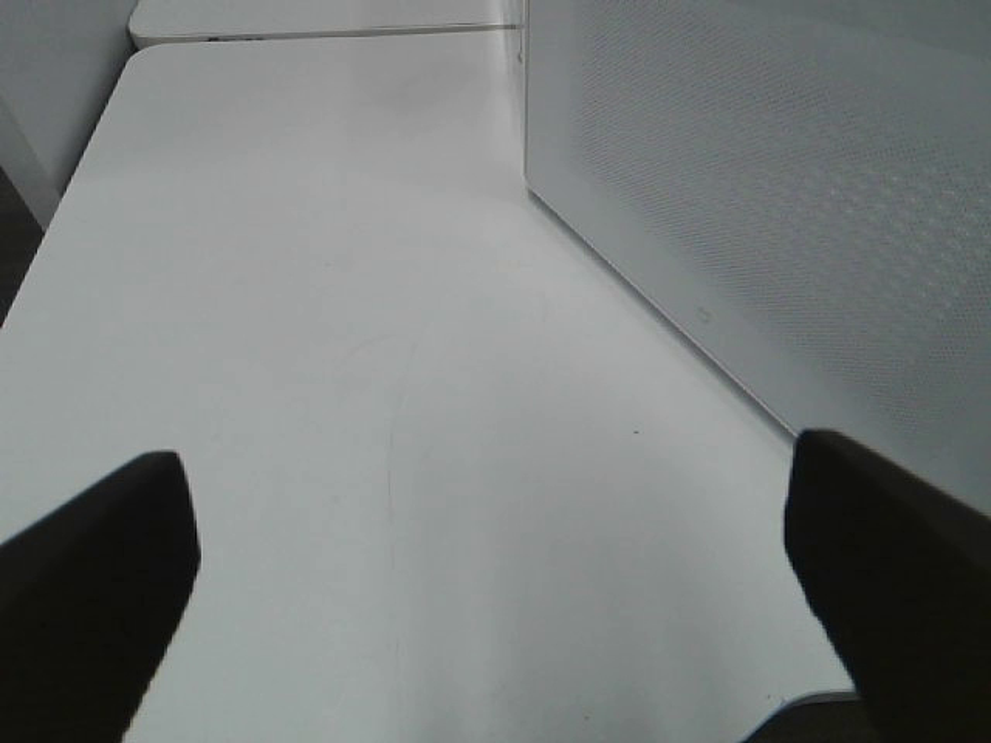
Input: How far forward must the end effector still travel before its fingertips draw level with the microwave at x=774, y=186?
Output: 0.241m
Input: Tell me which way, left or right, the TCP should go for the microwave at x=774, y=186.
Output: right
